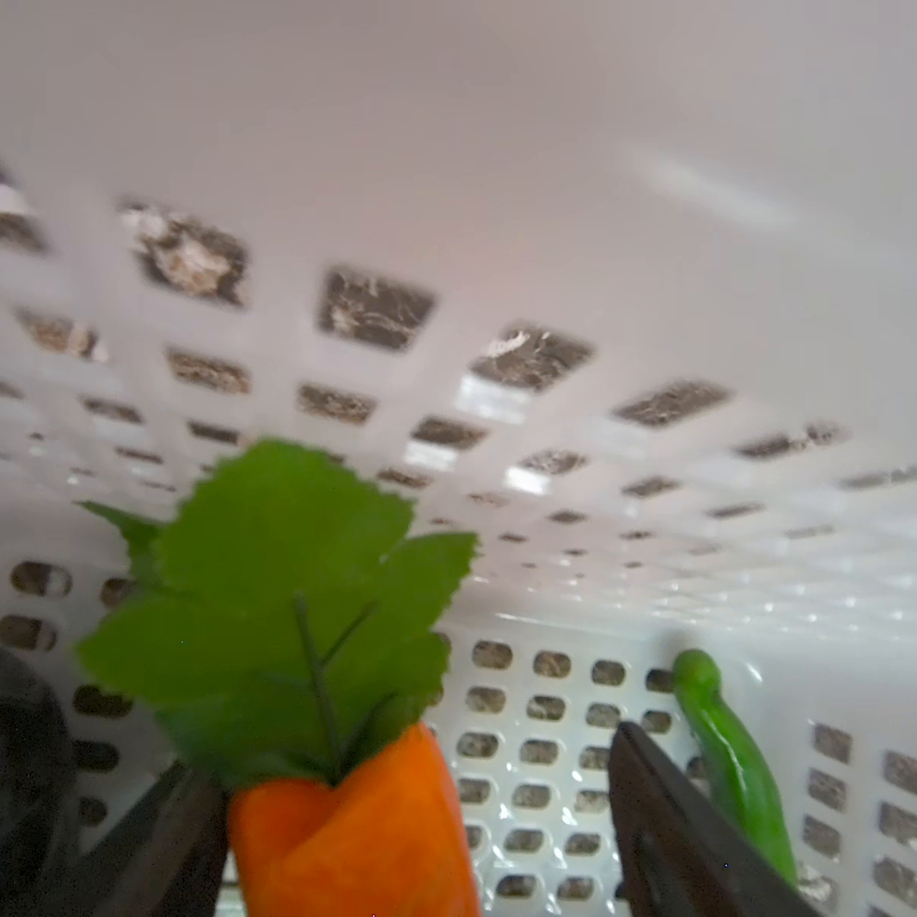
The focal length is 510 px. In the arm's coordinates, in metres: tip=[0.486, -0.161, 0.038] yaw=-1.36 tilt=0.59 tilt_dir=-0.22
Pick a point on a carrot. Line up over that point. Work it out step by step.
Carrot: pixel (302, 823)
Spot straight below the gripper: (414, 754)
Offset right in the image ≈ -0.021 m
Offset up in the image ≈ -0.001 m
Image right, in the arm's axes = (cos(yaw), sin(yaw)) = (cos(-1.36), sin(-1.36)) = (0.209, -0.978)
Image up, in the arm's axes = (-sin(yaw), cos(yaw)) = (0.978, 0.209)
Move = offset right * image right + offset up * image up = -0.021 * (0.209, -0.978) + (-0.001) * (0.978, 0.209) = (-0.005, 0.020) m
Goal = tip + move = (0.486, -0.161) + (-0.005, 0.020) = (0.481, -0.141) m
Distance to move = sqrt((-0.005)^2 + 0.020^2) = 0.021 m
Lined up before moving (within 0.02 m)? 0.021 >= 0.02, so no
